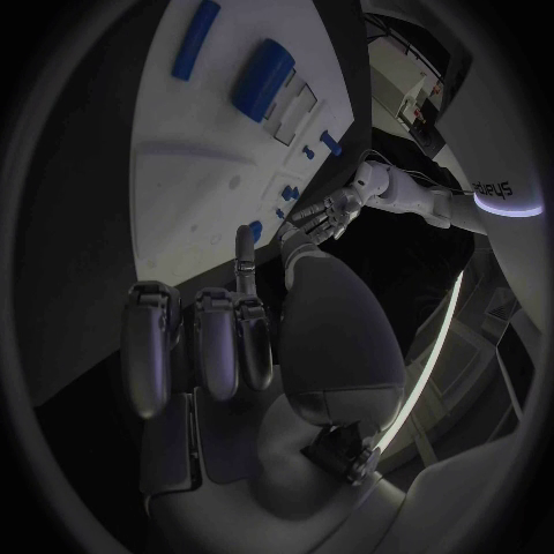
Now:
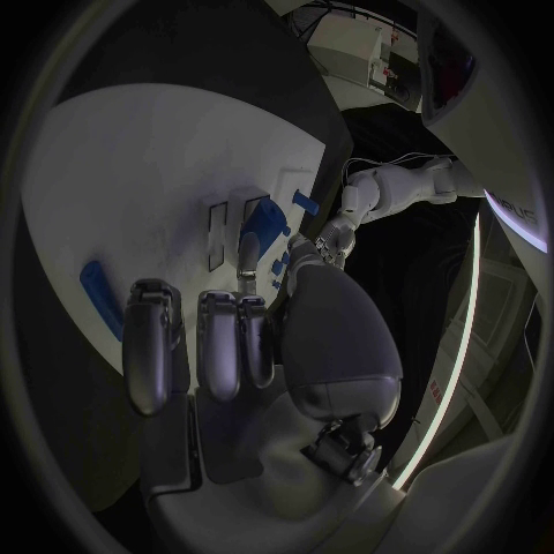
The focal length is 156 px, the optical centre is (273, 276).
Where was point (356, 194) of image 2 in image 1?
[369, 172]
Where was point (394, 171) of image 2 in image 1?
[404, 176]
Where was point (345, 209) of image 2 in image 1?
[357, 180]
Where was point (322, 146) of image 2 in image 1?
[352, 117]
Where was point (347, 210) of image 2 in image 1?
[359, 181]
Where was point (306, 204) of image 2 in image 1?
[332, 146]
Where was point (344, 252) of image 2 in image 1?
[349, 214]
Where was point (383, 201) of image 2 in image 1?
[390, 193]
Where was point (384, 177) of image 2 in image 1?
[395, 175]
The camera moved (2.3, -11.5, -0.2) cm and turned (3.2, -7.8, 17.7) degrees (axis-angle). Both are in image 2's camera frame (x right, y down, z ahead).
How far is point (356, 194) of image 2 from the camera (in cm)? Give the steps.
In image 1: (369, 172)
Lens distortion: too large to triangulate
Estimated depth ≈ 29.6 cm
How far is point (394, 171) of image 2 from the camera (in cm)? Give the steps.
In image 1: (404, 176)
Lens distortion: too large to triangulate
Estimated depth ≈ 29.9 cm
